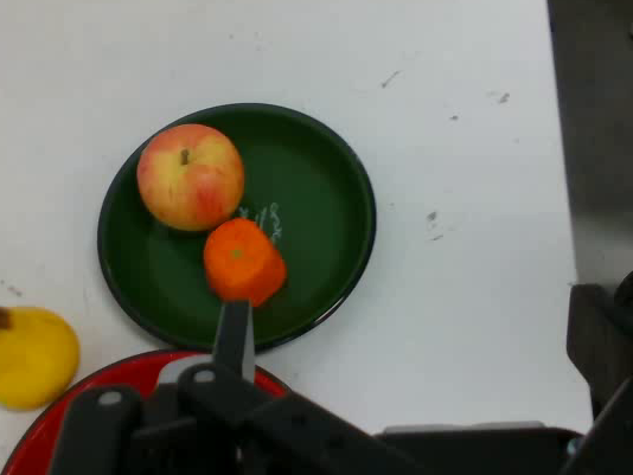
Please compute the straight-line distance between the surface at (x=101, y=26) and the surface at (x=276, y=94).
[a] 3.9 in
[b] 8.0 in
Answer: [b]
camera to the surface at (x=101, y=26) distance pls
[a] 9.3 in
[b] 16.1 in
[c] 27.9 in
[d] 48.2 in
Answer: [c]
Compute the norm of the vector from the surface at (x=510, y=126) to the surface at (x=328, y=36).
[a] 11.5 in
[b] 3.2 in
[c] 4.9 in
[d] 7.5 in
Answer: [d]
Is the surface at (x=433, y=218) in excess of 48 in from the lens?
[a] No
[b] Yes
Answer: [a]
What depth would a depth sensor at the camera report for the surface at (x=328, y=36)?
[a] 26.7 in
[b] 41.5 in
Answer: [a]
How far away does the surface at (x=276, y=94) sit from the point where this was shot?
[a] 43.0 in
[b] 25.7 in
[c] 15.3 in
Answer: [b]
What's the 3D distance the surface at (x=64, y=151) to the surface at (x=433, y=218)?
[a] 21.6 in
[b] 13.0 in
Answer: [b]
